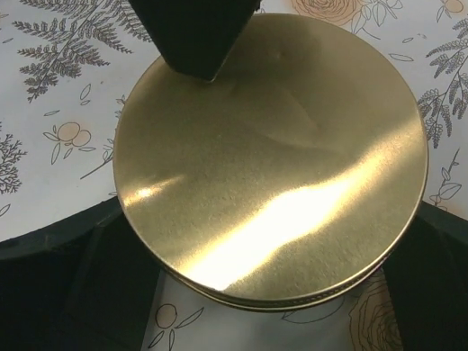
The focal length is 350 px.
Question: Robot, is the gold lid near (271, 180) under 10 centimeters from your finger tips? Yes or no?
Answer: yes

